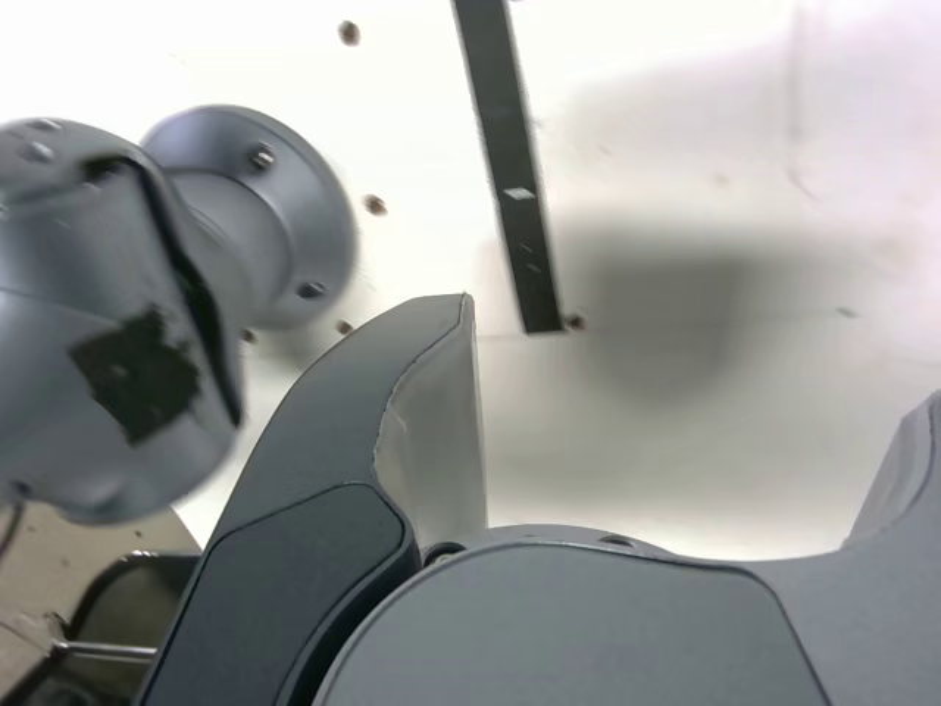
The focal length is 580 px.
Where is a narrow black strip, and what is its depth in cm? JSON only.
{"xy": [488, 52], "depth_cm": 20.7}
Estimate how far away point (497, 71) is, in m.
0.210
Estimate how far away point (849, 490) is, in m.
0.287
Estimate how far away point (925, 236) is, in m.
0.213
